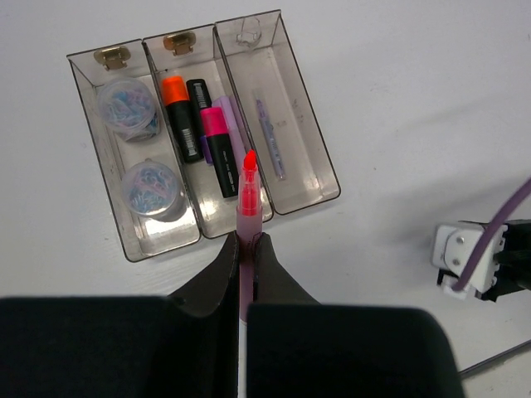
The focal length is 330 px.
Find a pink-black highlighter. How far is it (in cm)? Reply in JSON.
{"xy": [216, 130], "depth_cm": 37.3}
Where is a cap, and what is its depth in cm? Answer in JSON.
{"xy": [174, 89], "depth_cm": 38.9}
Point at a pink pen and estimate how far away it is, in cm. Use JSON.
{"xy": [250, 202], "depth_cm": 13.1}
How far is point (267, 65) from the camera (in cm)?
42.6
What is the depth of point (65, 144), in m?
0.383
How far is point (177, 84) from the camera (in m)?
0.390
